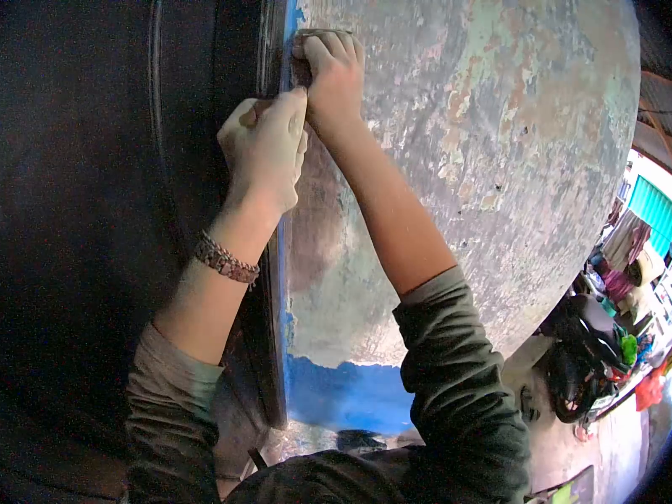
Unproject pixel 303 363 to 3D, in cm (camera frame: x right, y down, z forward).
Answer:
(-9.0, 32.7, 70.5)

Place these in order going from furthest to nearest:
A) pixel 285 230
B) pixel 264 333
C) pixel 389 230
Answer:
pixel 264 333 > pixel 285 230 > pixel 389 230

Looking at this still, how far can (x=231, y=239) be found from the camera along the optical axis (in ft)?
0.56

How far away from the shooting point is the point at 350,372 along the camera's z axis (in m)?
0.69

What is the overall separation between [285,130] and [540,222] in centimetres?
40.4

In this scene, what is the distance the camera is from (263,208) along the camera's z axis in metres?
0.18

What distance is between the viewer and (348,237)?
417 mm

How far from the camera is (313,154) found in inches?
13.47

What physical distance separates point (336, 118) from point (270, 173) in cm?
10.4

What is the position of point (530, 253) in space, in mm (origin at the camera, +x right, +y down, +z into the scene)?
(342, 6, 359)

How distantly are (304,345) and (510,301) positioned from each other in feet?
1.63

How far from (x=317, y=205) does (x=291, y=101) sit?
21.4 centimetres

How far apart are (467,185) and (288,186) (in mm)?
263

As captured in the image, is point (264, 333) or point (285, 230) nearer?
point (285, 230)

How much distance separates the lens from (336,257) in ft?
1.46

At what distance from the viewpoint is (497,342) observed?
50.3 cm

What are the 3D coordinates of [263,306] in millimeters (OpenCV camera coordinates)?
(-134, 103, 464)

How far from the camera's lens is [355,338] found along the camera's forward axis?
57.6cm

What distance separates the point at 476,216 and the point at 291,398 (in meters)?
0.98

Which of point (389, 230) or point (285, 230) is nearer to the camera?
point (389, 230)

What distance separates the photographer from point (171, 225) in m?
0.19

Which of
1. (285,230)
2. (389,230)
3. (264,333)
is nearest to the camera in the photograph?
(389,230)
